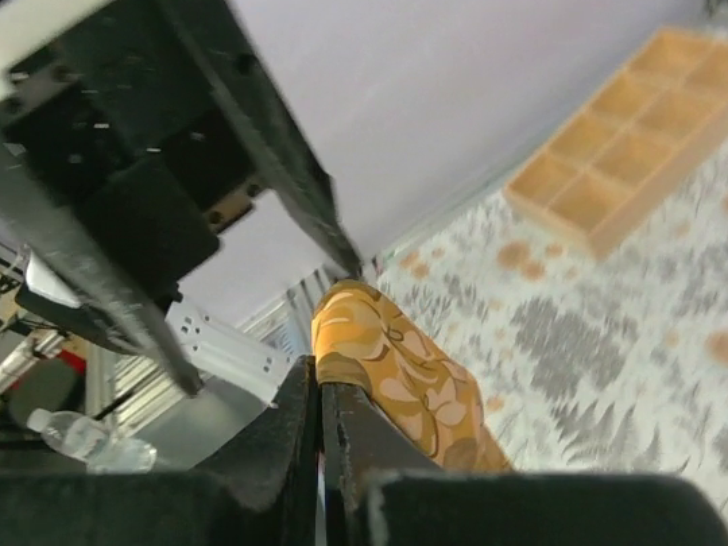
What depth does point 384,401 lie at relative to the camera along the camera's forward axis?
127 mm

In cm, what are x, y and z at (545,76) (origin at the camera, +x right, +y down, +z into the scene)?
(27.2, -29.7, 90.6)

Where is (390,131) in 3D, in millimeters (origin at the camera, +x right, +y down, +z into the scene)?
(37, -210, 878)

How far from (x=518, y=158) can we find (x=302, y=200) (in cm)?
79.4

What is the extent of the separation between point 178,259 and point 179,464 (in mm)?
812

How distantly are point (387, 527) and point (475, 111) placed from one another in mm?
926

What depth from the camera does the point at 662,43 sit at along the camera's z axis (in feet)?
2.661

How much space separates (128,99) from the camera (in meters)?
0.212

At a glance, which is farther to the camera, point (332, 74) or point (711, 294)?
point (332, 74)

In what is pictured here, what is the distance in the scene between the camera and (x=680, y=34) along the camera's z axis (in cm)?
79.8

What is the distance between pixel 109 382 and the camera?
1182mm

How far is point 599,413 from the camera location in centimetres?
65.0

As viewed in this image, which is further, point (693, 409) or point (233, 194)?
point (693, 409)

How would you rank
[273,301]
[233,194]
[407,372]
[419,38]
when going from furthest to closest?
[273,301] > [419,38] > [233,194] > [407,372]

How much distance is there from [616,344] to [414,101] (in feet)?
1.422

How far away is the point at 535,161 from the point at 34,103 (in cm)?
71.6

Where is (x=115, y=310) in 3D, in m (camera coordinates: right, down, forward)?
(-0.081, 0.012, 0.184)

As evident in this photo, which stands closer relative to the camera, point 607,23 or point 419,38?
point 419,38

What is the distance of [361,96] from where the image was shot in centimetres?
82.6

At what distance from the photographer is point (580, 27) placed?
871 millimetres

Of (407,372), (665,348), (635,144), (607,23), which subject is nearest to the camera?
(407,372)

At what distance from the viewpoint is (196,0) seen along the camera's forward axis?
198mm

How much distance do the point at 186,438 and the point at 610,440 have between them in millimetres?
669
